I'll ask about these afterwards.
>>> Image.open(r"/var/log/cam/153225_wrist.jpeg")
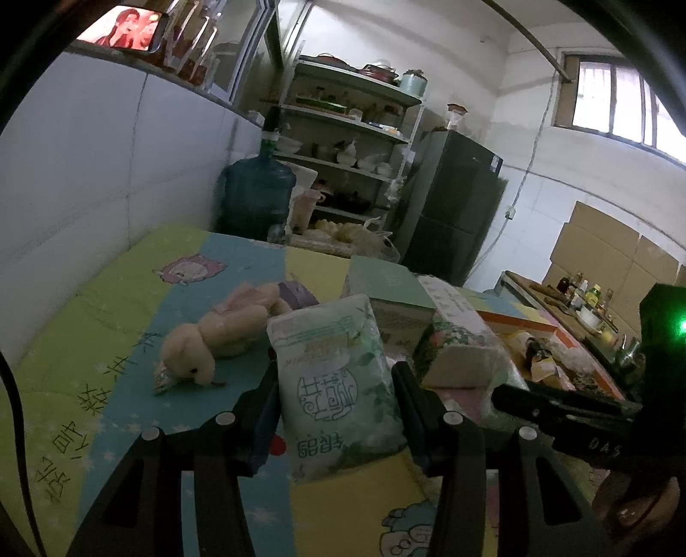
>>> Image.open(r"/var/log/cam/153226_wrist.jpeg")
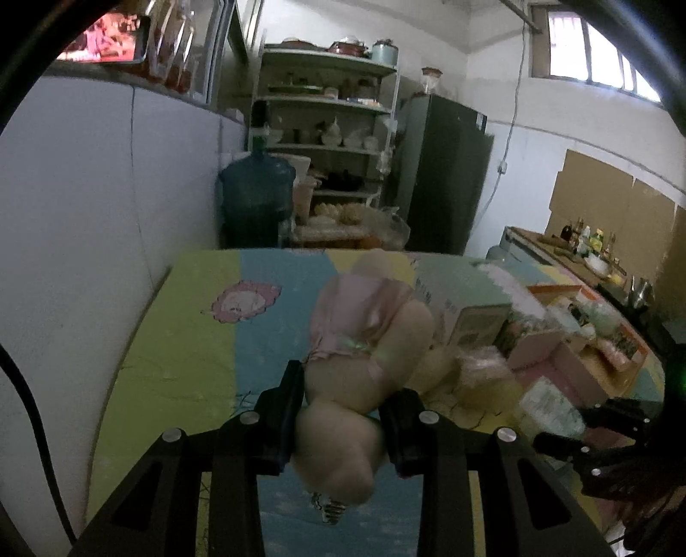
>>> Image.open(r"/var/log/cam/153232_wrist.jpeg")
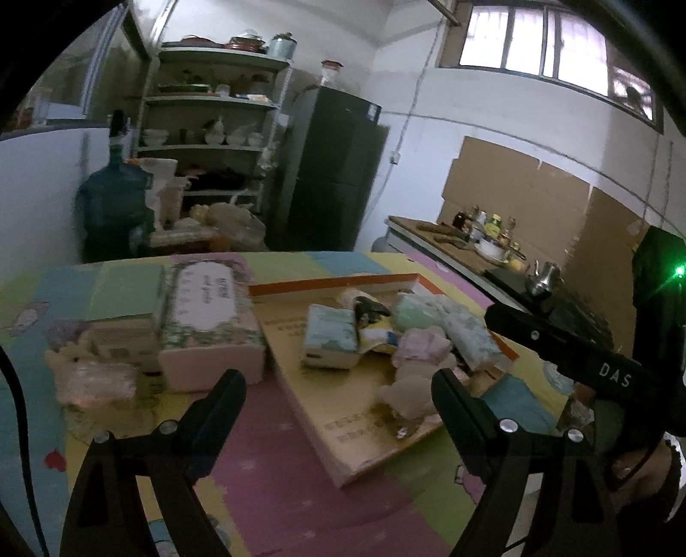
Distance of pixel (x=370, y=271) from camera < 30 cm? No
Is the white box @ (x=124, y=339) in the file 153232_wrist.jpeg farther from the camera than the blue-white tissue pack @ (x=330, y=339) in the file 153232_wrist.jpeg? No
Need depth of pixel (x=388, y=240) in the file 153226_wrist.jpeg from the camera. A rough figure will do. 107 cm
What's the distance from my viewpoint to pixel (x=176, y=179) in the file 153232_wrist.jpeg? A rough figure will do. 102 cm
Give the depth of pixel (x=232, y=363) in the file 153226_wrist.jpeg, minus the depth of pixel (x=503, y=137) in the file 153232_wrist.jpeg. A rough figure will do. -93 cm
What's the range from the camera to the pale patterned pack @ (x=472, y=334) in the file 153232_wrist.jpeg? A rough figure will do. 28 cm
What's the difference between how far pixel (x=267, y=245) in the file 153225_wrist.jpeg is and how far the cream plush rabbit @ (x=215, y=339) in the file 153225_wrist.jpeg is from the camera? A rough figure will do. 24 cm
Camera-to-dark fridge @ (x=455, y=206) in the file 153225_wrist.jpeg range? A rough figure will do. 178 cm
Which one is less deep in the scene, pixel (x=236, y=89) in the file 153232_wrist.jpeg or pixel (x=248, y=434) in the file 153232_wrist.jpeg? Pixel (x=248, y=434) in the file 153232_wrist.jpeg
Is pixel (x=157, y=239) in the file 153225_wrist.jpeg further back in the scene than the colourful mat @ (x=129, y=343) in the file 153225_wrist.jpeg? Yes
